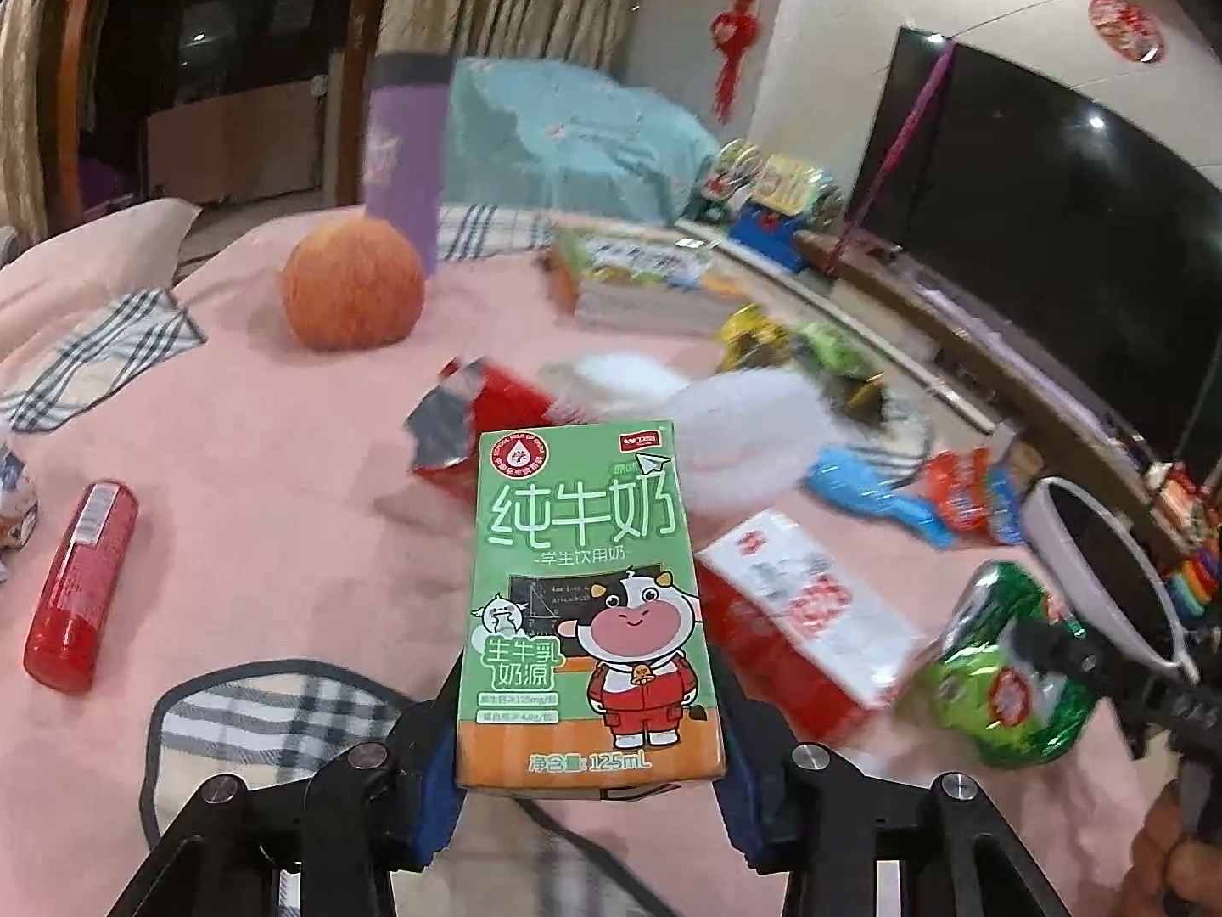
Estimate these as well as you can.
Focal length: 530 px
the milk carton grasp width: 1.9in
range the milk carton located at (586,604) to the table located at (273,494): 6.6in
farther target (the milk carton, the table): the table
